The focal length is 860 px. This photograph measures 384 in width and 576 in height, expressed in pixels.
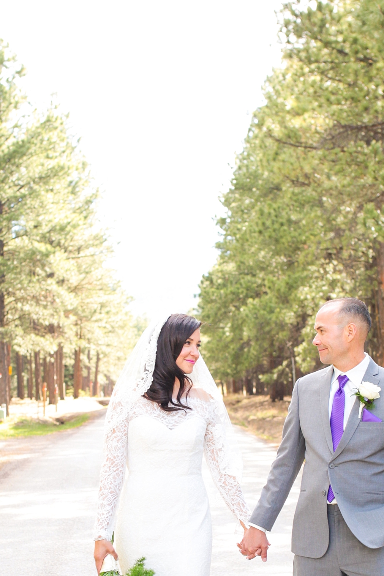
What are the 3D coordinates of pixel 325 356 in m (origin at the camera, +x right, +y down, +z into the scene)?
(0.64, 0.33, 4.10)

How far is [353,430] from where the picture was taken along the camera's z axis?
3933 mm

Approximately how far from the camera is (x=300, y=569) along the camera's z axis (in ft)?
13.3

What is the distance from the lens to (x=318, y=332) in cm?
418

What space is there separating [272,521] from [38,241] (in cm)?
3401

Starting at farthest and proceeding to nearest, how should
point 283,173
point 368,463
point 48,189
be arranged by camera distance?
point 48,189 > point 283,173 > point 368,463

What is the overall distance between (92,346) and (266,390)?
1556 centimetres

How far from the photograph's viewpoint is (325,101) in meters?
15.4

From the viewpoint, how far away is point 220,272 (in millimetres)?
39779

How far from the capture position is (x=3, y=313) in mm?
37170

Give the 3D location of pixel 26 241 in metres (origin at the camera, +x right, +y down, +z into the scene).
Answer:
(-7.01, -1.94, 36.67)

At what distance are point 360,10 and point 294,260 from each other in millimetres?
19752

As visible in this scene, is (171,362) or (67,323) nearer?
(171,362)

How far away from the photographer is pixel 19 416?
36.0 m

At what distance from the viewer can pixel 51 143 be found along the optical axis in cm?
3835

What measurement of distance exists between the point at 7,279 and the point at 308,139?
64.7ft

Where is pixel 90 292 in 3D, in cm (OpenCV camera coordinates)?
(-580, 32, 4926)

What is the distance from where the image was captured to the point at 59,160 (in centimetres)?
4140

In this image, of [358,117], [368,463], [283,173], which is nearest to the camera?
[368,463]

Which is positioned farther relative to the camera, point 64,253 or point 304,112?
point 64,253

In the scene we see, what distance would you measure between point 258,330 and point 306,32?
2051 cm

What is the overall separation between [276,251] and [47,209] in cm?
1173

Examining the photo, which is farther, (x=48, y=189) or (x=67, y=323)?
(x=67, y=323)
